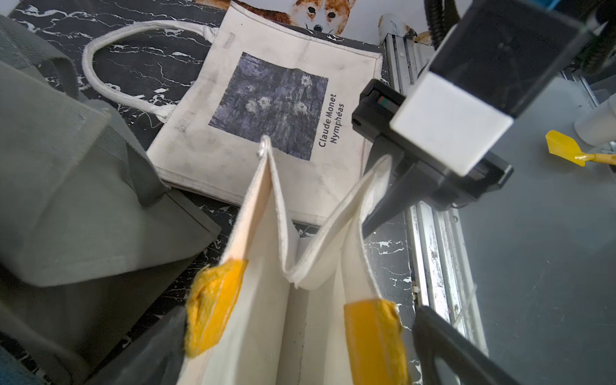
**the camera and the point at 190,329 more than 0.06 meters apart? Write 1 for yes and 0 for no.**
1

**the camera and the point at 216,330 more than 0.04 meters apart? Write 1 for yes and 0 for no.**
1

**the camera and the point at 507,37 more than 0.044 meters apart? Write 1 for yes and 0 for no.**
1

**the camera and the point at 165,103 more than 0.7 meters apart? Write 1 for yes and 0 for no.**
0

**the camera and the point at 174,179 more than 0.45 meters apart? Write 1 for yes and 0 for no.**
0

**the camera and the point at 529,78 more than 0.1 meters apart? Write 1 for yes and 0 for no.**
0

